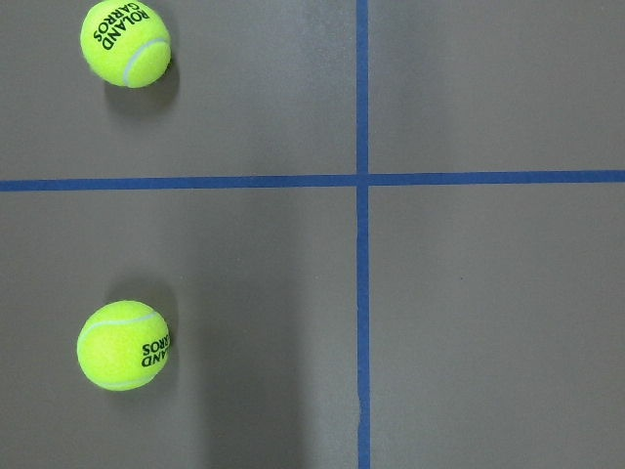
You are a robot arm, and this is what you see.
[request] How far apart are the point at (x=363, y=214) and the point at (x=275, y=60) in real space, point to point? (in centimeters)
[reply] Straight line: 16 centimeters.
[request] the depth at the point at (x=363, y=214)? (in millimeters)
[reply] 386 millimeters from the camera.
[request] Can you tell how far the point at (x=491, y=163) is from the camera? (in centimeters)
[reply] 38 centimeters or so.
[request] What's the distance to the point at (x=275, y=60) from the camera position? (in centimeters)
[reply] 40 centimeters.
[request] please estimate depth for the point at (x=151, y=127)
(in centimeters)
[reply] It's about 40 centimeters away.
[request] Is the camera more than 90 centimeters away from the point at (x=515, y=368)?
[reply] No.
